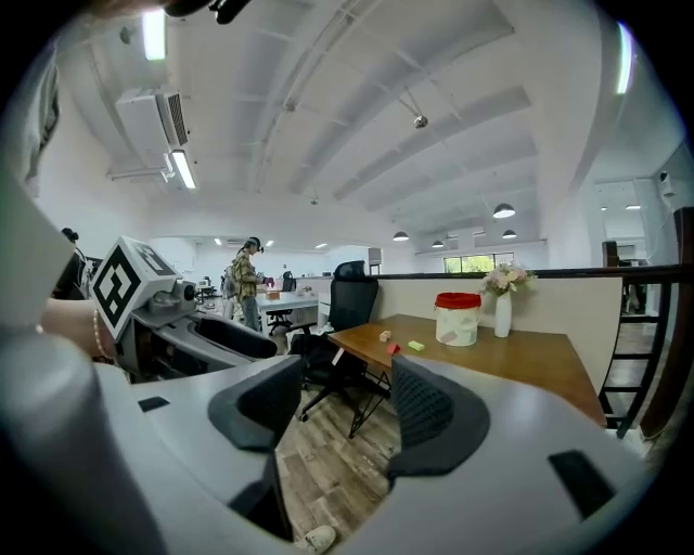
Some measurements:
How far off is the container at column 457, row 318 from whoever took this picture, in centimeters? 55.2 centimeters or so.
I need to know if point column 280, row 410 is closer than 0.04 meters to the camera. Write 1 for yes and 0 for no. 0
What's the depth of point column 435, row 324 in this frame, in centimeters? That's 84.2 centimeters.
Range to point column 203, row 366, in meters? 0.096 meters, roughly.
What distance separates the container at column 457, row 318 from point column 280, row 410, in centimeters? Around 68.0 centimeters.
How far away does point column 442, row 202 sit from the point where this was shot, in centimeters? About 444.9 centimeters.
